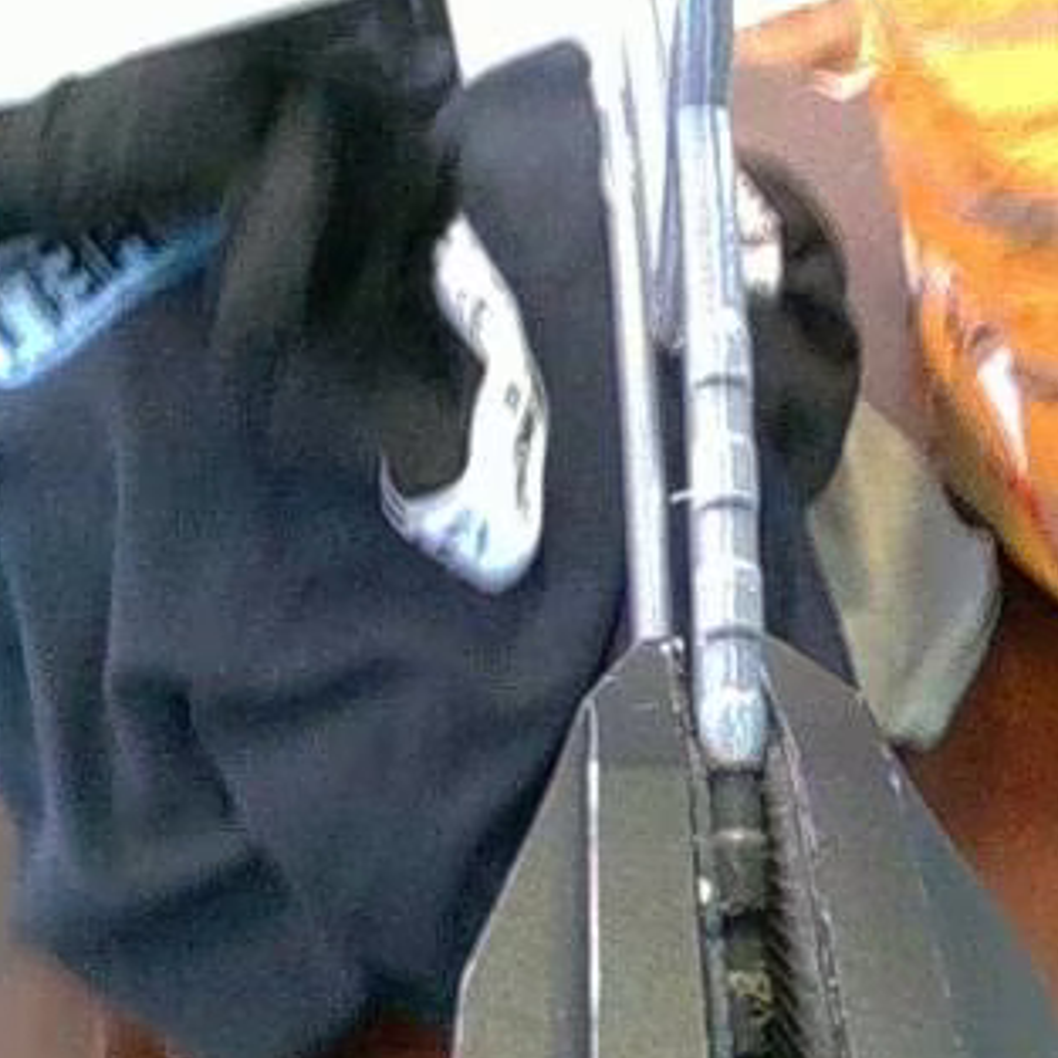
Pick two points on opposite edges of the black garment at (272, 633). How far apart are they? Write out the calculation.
Actual span ≈ 20.5 cm
Opposite edges: (208, 274), (344, 1029)
Apparent span = √((344 − 208)² + (1029 − 274)²) = 767 px
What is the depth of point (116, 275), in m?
0.38
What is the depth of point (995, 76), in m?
0.33
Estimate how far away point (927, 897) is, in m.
0.08
